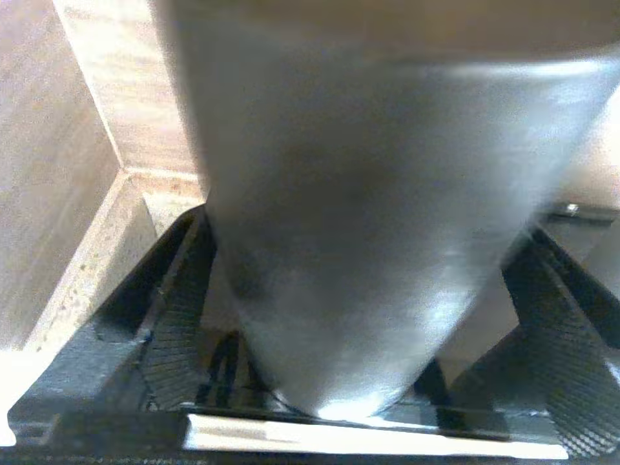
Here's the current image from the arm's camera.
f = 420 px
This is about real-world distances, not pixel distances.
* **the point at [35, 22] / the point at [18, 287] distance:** 0.091 metres
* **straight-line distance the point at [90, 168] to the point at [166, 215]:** 0.043 metres
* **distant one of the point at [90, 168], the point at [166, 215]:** The point at [166, 215]
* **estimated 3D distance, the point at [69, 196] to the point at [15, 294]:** 0.044 metres
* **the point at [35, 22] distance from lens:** 0.145 metres
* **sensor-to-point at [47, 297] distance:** 0.164 metres
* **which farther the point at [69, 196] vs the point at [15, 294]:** The point at [69, 196]
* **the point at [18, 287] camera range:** 0.148 metres
